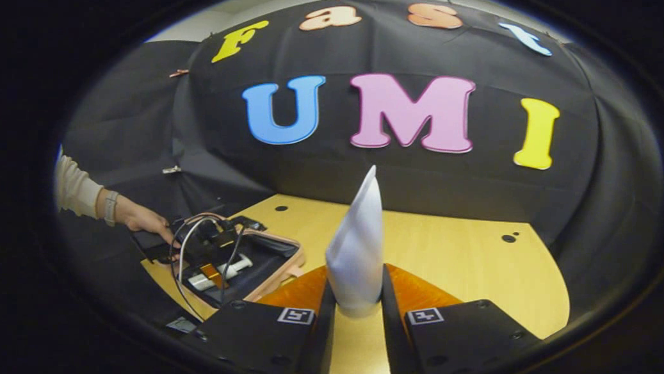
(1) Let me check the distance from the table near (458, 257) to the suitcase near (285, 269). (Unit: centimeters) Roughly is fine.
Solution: Measured in 3D, the distance from the table near (458, 257) to the suitcase near (285, 269) is 45 centimeters.
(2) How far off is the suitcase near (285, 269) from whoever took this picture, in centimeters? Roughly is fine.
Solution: The camera sees the suitcase near (285, 269) at a depth of 37 centimeters.
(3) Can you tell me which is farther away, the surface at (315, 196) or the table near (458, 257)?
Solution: Of the two, the surface at (315, 196) and the table near (458, 257), the farther is the surface at (315, 196).
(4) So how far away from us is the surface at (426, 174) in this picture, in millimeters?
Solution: Along the camera's viewing axis, the surface at (426, 174) is 573 millimeters out.
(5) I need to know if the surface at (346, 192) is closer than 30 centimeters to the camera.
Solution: no
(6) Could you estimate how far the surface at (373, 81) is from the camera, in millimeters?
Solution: The depth of the surface at (373, 81) is 489 millimeters.
